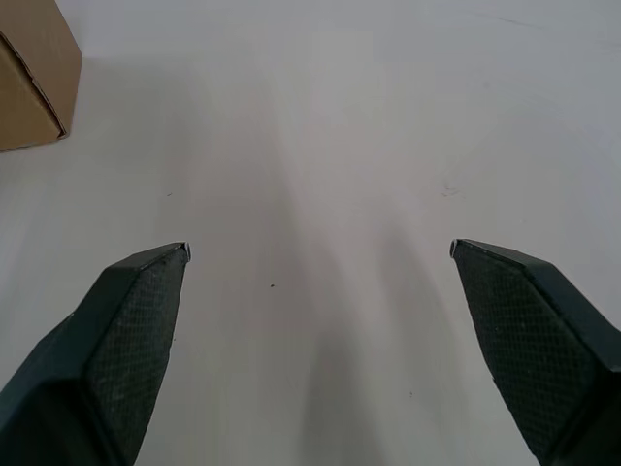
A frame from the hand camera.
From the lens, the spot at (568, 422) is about 0.06 metres away.
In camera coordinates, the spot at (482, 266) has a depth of 0.09 metres.
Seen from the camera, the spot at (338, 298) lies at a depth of 0.14 metres.
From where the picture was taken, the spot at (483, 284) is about 0.09 metres away.
